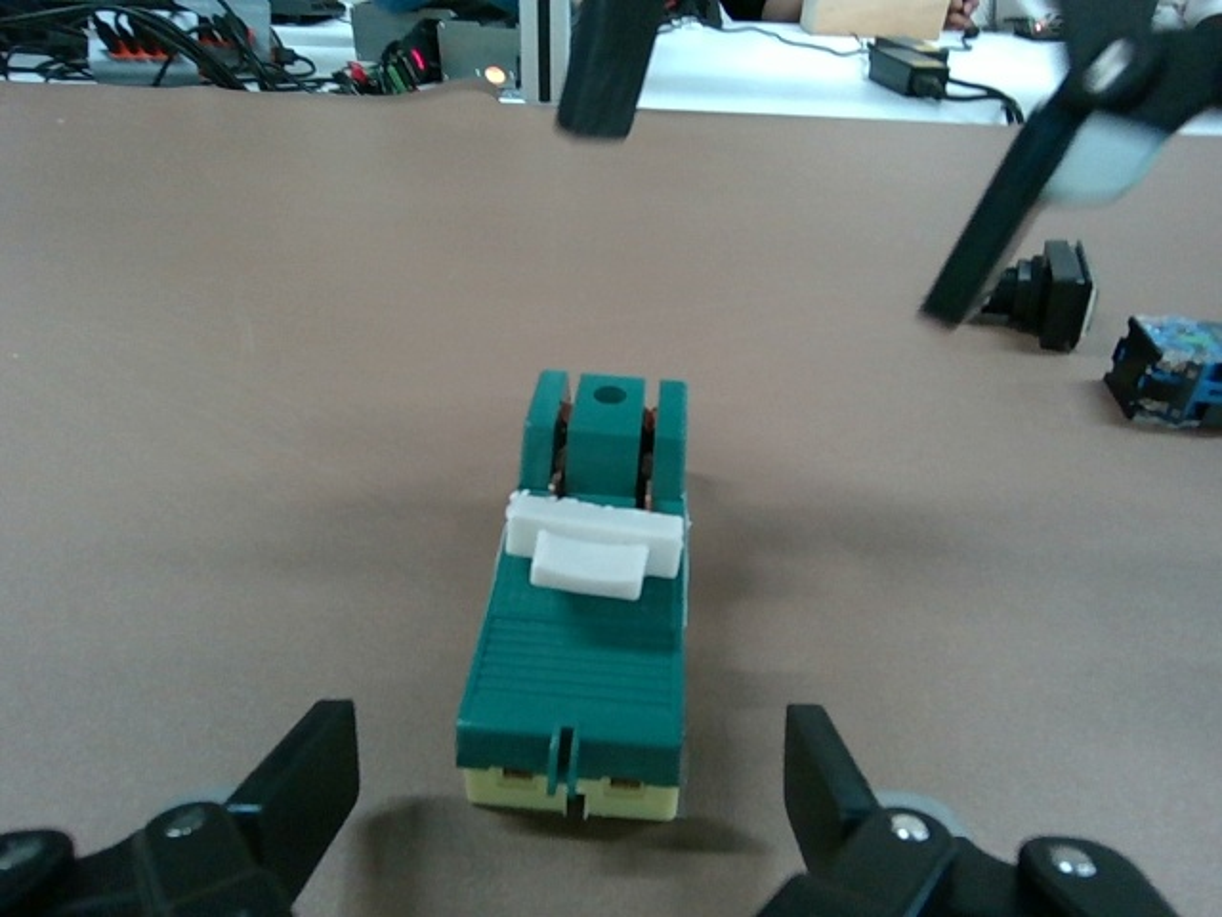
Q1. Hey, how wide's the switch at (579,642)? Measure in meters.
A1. 0.043 m

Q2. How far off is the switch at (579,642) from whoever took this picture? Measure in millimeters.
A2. 153 mm

